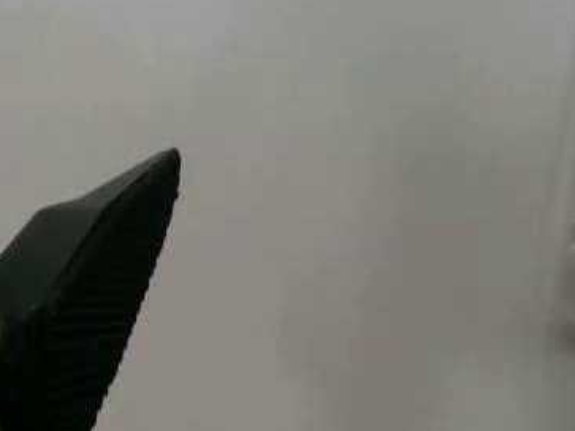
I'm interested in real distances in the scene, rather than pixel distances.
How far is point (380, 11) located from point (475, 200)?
0.154 m

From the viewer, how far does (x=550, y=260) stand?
454 millimetres

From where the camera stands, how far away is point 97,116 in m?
0.495

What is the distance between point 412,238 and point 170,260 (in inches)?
9.31

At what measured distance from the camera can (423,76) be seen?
16.95 inches

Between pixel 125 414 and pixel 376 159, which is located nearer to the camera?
pixel 376 159

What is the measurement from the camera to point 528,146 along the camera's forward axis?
0.430 meters

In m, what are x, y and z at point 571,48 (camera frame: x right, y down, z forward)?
(0.241, -0.106, 0.402)

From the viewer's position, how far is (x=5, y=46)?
1.612 feet

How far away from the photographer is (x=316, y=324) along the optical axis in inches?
20.21

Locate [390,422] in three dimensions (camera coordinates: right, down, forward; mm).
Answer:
(108, 158, 529)

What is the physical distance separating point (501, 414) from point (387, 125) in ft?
0.827

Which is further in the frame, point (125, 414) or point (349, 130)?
point (125, 414)

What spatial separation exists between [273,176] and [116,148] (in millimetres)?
150

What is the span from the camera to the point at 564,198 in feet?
1.406

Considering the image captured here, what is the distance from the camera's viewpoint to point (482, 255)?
18.26 inches

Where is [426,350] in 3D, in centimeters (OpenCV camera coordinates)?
(13.9, 10.0, 50.0)

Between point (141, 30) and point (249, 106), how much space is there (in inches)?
4.23

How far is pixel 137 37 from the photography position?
1.533 ft

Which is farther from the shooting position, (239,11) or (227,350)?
(227,350)

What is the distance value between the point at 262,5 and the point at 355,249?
0.188 metres
